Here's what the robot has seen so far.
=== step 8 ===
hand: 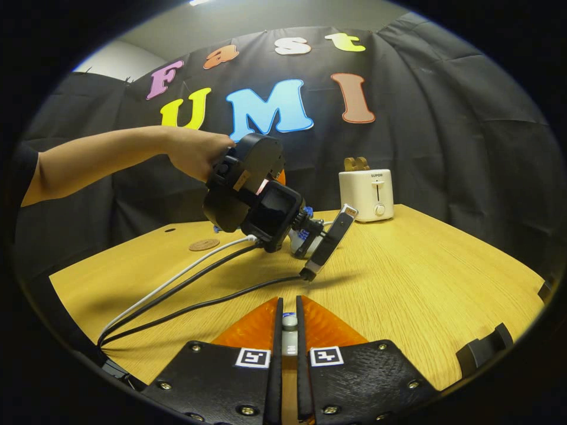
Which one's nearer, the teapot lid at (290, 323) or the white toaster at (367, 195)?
teapot lid
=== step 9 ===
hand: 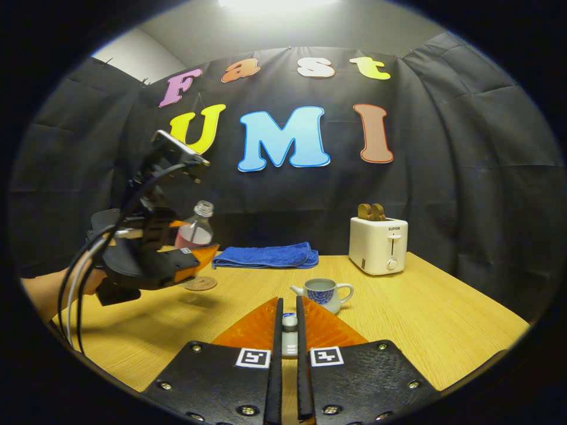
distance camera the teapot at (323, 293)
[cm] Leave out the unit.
27.7
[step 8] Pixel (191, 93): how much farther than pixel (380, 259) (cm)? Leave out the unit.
38.7
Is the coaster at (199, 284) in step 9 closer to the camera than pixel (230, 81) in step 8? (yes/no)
Yes
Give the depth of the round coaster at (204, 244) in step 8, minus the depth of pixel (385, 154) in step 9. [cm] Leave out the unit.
-12.3
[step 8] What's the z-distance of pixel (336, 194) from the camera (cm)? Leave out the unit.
71.3
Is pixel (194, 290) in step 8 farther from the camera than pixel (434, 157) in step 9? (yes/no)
No
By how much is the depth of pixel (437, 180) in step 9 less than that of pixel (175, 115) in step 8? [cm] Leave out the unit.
13.9
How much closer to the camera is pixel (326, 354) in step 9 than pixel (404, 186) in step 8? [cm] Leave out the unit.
59.7
